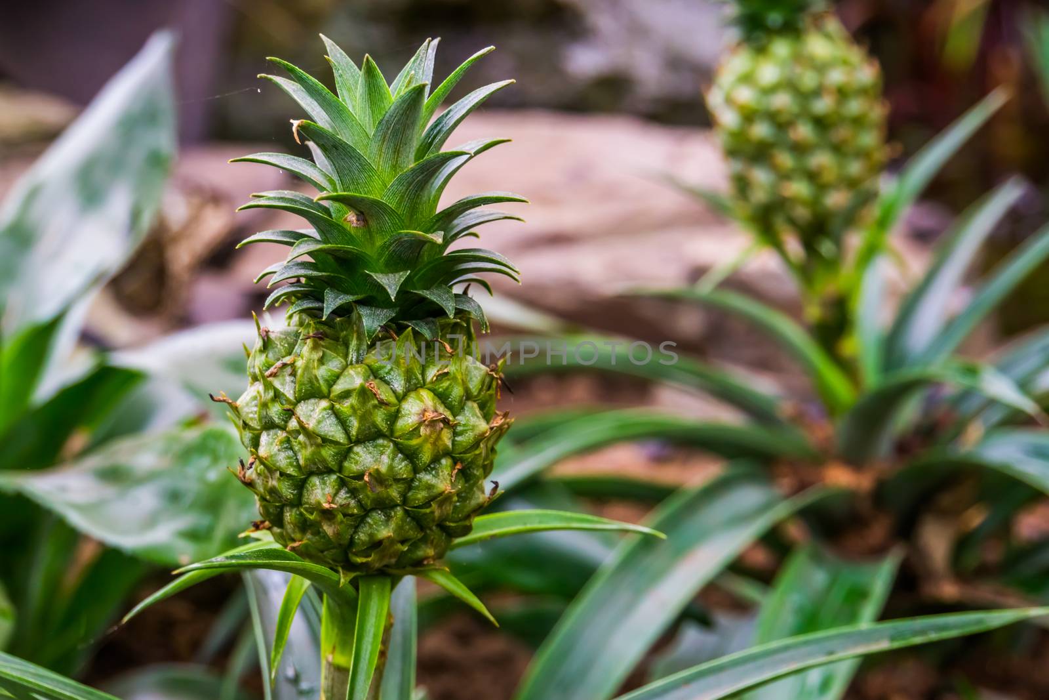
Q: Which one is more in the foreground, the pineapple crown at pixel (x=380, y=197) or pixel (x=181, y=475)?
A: the pineapple crown at pixel (x=380, y=197)
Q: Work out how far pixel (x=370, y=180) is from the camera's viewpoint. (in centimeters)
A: 34.3 cm
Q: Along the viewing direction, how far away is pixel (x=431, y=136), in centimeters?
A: 34.8 cm
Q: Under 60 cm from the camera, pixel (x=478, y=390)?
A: yes
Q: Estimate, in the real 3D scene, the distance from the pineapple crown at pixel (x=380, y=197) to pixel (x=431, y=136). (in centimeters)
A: 2.4 cm
